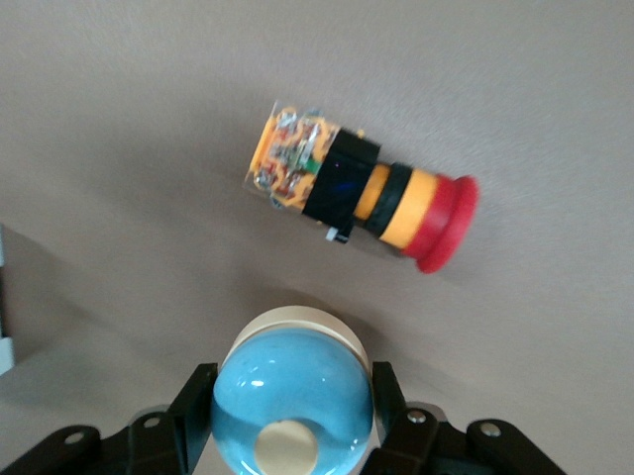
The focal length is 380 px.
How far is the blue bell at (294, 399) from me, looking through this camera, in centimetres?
12 cm
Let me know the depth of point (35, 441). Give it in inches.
8 in
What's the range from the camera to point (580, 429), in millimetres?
173 mm
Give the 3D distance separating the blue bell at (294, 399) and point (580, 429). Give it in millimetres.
140 mm
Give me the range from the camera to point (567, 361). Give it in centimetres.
17 cm
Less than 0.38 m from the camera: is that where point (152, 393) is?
Yep
